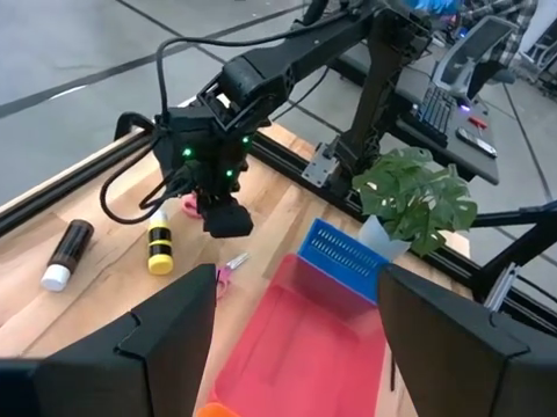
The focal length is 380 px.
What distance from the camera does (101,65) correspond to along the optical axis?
2430mm

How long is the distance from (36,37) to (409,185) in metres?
2.719

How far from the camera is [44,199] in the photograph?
52.6 centimetres

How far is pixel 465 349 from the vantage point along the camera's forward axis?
6.9cm

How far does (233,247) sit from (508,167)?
153.80 inches

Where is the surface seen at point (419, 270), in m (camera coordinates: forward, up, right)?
(0.794, -0.130, 0.294)

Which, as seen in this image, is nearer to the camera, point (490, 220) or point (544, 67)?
point (490, 220)

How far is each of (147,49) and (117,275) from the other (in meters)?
2.779

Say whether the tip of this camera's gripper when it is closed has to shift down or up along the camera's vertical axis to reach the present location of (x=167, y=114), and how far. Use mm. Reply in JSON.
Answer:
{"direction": "up", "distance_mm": 133}

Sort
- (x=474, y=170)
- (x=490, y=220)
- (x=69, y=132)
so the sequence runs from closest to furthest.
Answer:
1. (x=490, y=220)
2. (x=474, y=170)
3. (x=69, y=132)

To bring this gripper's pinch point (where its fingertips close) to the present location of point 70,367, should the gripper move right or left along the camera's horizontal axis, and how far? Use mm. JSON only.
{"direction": "left", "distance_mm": 28}

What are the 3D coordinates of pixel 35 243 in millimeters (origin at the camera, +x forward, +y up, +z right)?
(486, -47, -325)

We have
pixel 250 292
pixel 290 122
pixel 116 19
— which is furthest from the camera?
pixel 116 19

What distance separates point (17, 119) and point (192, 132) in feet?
6.040

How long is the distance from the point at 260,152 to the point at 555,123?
6003 millimetres

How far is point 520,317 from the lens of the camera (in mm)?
813

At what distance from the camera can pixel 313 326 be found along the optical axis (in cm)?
58.0

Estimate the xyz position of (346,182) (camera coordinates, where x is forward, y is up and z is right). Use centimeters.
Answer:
(82.5, 5.7, 14.6)

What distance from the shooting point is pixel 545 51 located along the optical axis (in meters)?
5.340

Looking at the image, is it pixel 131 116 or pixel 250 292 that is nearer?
pixel 250 292

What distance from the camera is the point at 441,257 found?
833 mm

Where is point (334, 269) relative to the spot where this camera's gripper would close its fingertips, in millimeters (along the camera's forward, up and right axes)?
(567, -89, 94)

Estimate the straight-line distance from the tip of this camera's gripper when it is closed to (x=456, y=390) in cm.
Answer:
4.9

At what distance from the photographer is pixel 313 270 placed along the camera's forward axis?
0.584 m

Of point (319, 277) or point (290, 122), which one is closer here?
point (319, 277)

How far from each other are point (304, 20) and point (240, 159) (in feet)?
2.848

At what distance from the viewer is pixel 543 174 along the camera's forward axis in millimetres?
3977
